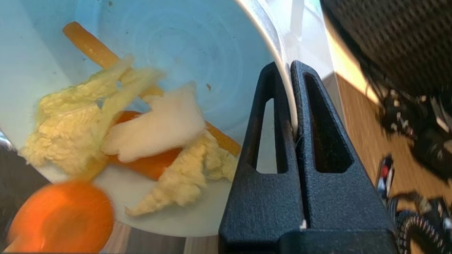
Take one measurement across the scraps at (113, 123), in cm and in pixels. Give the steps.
Real size ≈ 8.4 cm
Endpoints: (53, 92), (219, 179)
Size in pixels = √((219 - 53)² + (179 - 92)²) = 187 px
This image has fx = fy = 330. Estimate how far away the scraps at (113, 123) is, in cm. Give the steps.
Distance from the camera = focal length × real size / size in pixels = 330 × 8.4 / 187 = 14.8 cm
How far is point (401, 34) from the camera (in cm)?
43.0
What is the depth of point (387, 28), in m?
0.435
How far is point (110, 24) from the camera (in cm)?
15.3
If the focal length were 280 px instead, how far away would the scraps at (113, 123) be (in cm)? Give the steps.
Distance from the camera = focal length × real size / size in pixels = 280 × 8.4 / 187 = 12.6 cm
